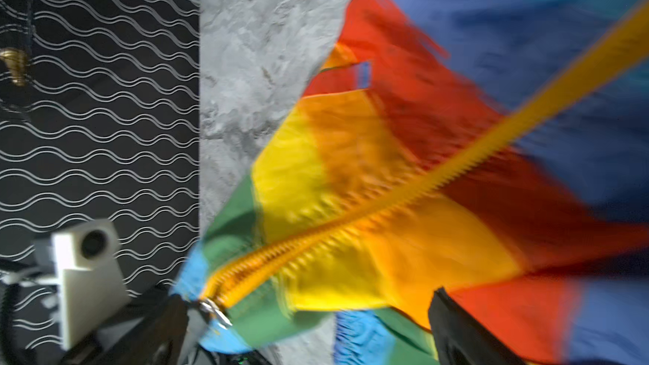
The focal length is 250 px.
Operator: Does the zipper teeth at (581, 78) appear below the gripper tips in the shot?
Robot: No.
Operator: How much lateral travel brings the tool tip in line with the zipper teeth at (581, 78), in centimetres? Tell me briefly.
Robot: Just about 13.9 centimeters right.
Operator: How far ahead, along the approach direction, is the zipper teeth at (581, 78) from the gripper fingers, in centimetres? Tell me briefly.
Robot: 6.7 centimeters ahead.
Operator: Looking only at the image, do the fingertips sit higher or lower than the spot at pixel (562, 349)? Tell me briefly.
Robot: In the image, the fingertips appear higher than the spot at pixel (562, 349).
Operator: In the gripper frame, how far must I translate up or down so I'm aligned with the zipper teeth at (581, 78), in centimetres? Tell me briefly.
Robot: Move 6.8 centimeters up.
